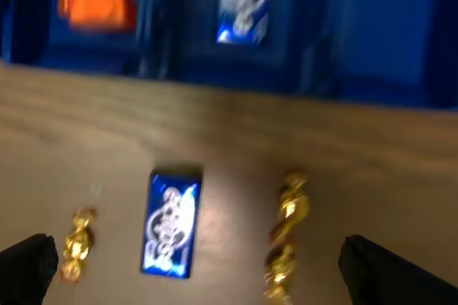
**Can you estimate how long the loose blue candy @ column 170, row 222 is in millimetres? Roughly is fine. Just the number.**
73

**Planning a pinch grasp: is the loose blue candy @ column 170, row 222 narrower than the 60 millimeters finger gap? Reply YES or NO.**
YES

